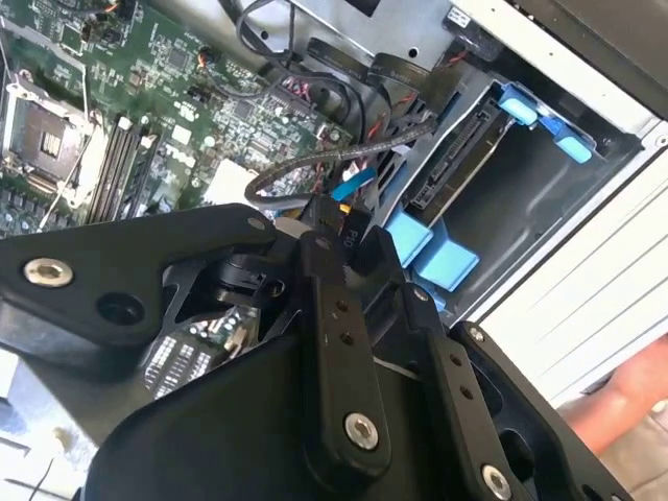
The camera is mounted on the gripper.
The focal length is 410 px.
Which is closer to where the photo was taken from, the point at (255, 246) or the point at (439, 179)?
The point at (255, 246).
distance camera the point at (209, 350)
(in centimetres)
44.6 cm.
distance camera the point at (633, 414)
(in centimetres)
56.8 cm.
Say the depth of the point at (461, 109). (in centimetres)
19.0 cm.
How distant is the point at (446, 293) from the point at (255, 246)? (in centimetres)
15.3 cm.
